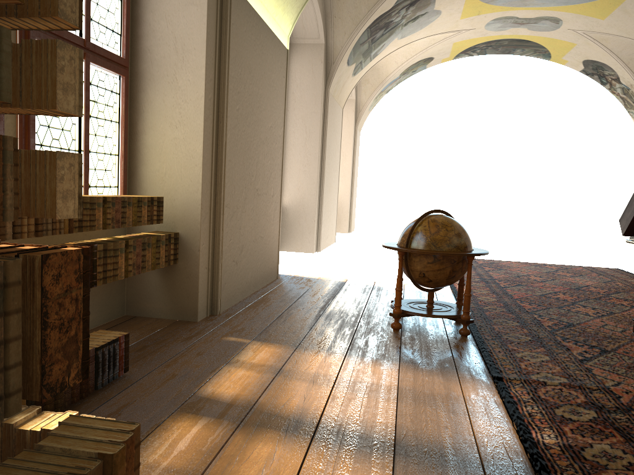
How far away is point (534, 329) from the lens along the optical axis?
267 inches

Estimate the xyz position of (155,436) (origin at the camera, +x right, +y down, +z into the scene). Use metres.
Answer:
(-1.01, 1.18, 3.43)

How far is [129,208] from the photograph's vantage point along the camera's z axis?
5151 mm

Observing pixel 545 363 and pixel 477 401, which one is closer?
pixel 477 401

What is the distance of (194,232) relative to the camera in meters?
6.29

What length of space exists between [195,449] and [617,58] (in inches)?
808

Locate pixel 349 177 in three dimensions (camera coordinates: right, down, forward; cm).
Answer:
(128, -279, 2163)

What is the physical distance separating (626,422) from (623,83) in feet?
65.3

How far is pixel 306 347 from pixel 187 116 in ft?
9.50

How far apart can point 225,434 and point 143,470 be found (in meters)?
0.61

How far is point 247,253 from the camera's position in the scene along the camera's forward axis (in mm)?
7906

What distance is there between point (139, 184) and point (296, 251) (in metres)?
8.02

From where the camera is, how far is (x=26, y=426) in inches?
104

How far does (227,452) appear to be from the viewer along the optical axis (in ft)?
10.7

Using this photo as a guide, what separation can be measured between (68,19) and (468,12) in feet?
55.0

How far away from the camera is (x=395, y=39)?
16424 mm

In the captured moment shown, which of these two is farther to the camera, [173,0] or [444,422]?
[173,0]

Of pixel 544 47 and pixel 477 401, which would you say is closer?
pixel 477 401

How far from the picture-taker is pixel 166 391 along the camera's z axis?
419 centimetres

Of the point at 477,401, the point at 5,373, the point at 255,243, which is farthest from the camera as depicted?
the point at 255,243

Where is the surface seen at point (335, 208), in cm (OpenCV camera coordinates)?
(59, -126, 1713)

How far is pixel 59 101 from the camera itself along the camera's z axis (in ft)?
6.92

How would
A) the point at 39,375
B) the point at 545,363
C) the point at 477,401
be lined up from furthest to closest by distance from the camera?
the point at 545,363
the point at 477,401
the point at 39,375
